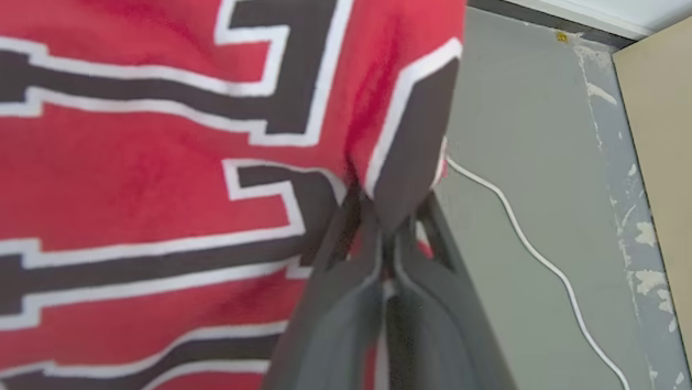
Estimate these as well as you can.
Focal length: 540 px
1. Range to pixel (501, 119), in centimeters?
78.2 centimeters
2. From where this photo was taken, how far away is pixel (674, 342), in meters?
0.832 meters
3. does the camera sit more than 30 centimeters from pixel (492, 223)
yes
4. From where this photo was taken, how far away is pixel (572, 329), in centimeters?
74.0 centimeters
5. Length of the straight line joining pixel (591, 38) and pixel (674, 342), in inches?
21.2 inches
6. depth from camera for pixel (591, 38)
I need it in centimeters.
92.2 centimeters
